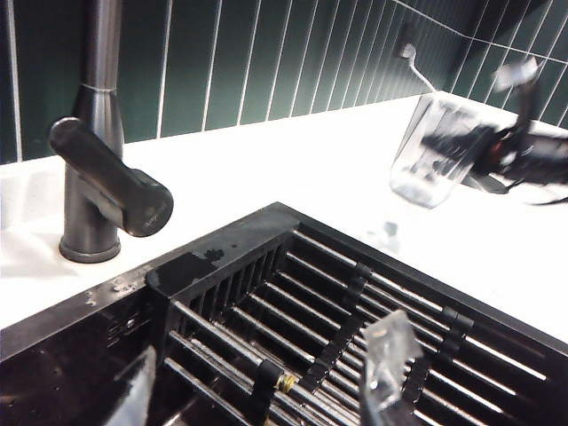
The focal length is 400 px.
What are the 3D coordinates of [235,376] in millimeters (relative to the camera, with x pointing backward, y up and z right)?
(-315, -127, -44)

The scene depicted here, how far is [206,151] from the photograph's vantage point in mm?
538

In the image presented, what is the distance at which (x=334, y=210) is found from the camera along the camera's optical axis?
559mm

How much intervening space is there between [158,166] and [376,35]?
659 mm

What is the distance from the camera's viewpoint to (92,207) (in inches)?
12.41

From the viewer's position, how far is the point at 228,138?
56.9 centimetres

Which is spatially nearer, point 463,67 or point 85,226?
point 85,226

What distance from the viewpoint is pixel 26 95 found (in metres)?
0.327

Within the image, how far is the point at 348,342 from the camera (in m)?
0.426

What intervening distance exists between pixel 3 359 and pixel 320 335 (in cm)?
28.7

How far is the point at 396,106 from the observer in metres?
1.237

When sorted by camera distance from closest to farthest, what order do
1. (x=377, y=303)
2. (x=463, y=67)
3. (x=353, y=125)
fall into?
(x=377, y=303)
(x=353, y=125)
(x=463, y=67)

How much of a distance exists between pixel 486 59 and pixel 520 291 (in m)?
1.585

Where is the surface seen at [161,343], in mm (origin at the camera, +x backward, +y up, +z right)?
(-338, -108, -108)

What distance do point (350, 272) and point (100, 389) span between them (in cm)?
26.9

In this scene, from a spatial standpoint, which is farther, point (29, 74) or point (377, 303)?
point (377, 303)

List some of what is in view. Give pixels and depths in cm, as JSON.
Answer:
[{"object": "mug", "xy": [432, 151], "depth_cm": 39.9}, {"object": "sink", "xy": [355, 311], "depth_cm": 46.3}, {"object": "white desk", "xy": [293, 169], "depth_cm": 65.9}]

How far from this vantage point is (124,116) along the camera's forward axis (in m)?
0.421
